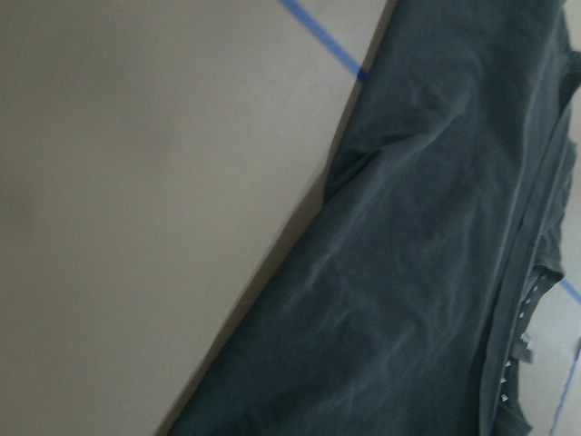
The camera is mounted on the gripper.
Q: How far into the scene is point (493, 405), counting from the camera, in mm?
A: Somewhere near 456mm.
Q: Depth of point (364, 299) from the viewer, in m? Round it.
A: 0.33m or so.
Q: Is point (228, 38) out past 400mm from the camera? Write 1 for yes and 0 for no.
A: 0
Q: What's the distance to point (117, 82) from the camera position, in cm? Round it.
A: I'd say 23cm.
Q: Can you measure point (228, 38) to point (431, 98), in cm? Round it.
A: Close to 19cm.
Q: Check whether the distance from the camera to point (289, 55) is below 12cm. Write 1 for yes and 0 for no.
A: 0
